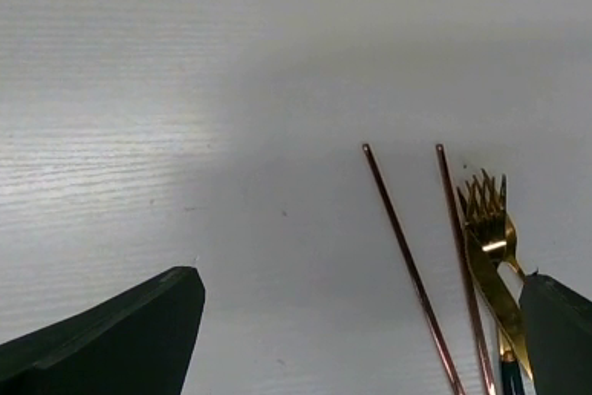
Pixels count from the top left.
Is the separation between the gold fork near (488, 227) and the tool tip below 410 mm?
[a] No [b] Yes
b
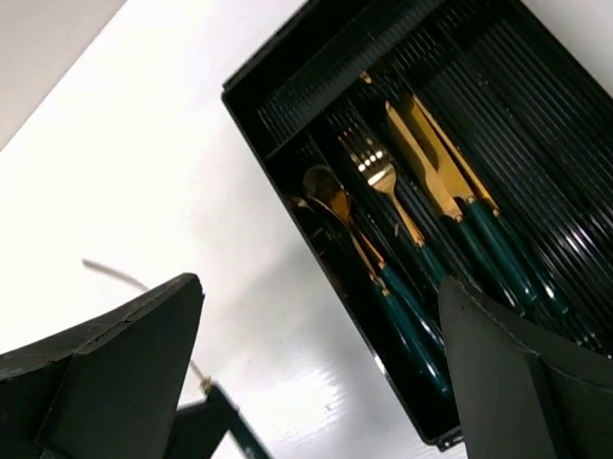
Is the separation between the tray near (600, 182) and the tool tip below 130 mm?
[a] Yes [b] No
b
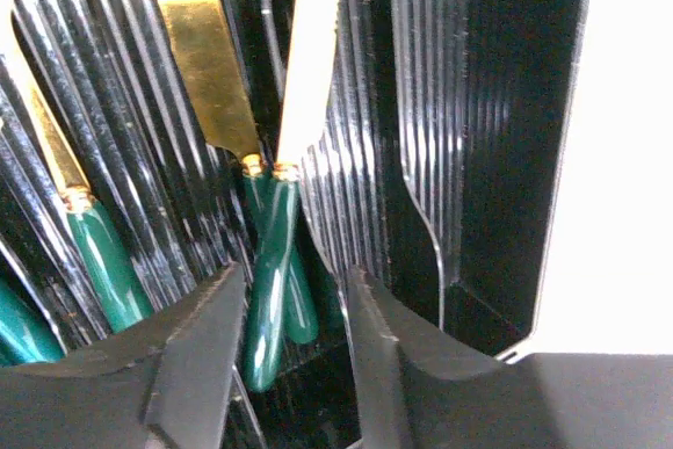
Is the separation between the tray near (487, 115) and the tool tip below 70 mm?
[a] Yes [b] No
b
